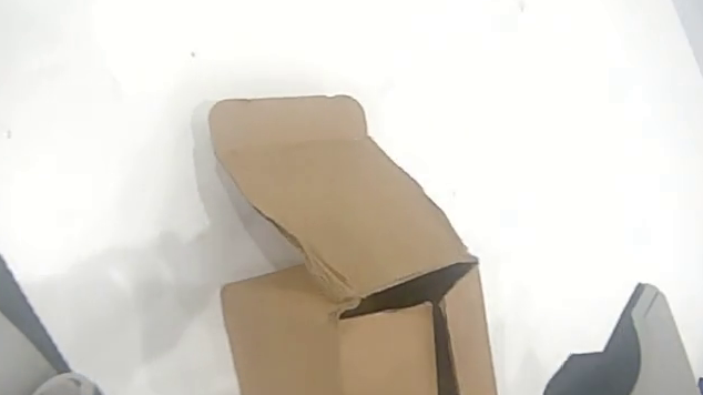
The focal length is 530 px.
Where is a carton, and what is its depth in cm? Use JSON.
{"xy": [353, 387], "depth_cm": 18.1}
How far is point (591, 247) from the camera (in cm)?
43.1
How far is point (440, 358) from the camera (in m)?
0.209
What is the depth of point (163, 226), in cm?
21.8
